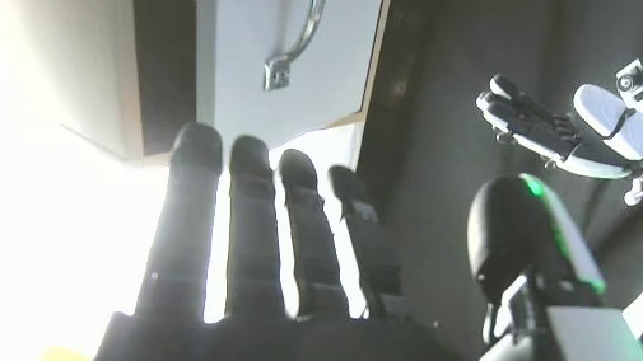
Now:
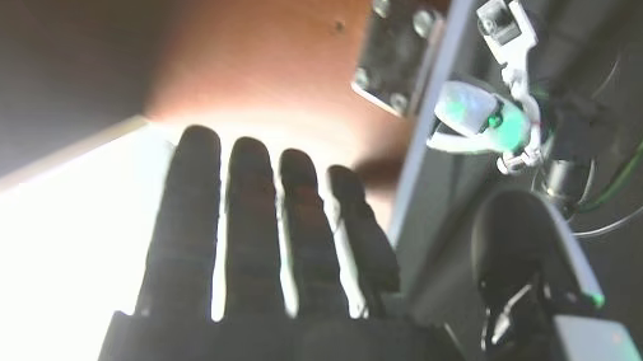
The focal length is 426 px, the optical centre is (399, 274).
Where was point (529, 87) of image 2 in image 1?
out of view
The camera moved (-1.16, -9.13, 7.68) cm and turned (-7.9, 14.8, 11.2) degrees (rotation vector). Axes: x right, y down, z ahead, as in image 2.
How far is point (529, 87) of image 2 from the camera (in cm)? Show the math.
Match in image 1: out of view, so can't triangulate
Depth ≈ 45.7 cm
